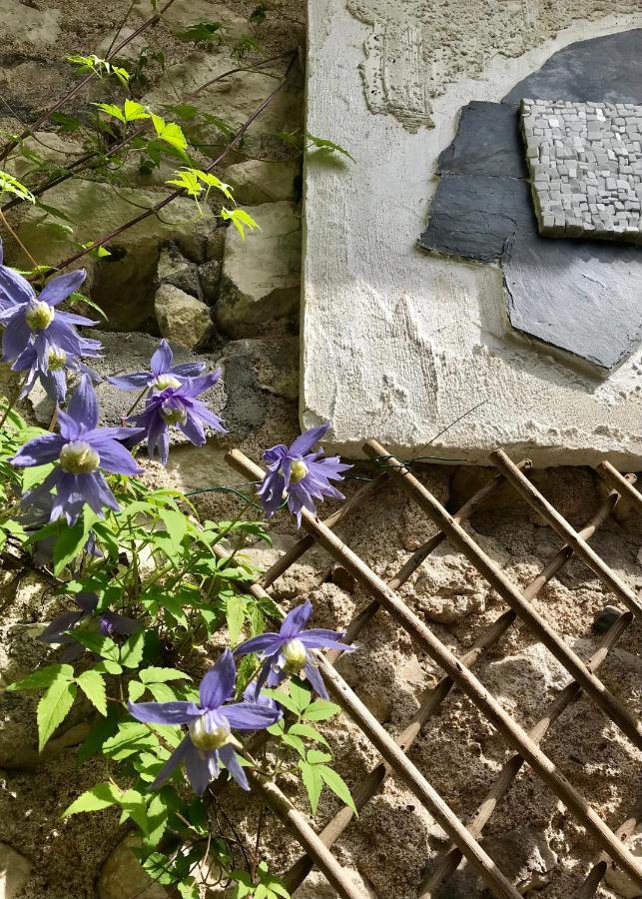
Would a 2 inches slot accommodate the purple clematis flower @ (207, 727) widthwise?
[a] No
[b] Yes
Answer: a
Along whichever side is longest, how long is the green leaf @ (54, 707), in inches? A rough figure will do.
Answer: 2 inches.
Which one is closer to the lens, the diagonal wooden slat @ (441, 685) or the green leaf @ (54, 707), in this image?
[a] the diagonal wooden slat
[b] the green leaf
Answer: b
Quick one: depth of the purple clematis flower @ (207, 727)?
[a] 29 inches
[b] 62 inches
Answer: a
